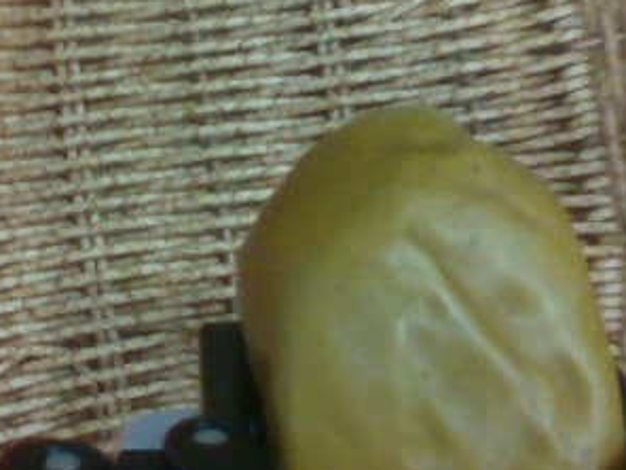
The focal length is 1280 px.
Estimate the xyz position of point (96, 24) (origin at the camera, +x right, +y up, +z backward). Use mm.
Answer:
(-46, 45, -267)

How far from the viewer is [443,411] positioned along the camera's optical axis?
14.2cm

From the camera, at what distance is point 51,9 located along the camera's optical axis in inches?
10.43

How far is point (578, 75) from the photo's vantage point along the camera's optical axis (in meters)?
0.274

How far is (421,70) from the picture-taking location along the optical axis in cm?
27.3

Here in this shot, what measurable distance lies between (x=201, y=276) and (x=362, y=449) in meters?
0.129

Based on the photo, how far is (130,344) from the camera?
26.4cm

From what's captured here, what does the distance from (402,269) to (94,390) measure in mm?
133

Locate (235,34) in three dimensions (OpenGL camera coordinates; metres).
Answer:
(-0.016, 0.043, -0.271)

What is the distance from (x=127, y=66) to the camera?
0.268 m

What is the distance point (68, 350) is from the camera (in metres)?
0.263

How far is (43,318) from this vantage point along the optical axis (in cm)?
26.3

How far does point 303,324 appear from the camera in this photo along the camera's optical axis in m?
0.145

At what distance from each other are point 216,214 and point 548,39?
79 mm

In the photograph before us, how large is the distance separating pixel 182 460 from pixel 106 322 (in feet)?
0.447

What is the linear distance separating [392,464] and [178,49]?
148 mm

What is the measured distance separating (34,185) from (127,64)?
0.032m

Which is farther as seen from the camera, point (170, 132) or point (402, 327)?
point (170, 132)

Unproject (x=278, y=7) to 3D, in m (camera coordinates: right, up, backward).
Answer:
(-0.007, 0.049, -0.272)

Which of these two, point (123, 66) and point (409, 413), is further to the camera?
point (123, 66)

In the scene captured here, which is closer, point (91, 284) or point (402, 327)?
point (402, 327)
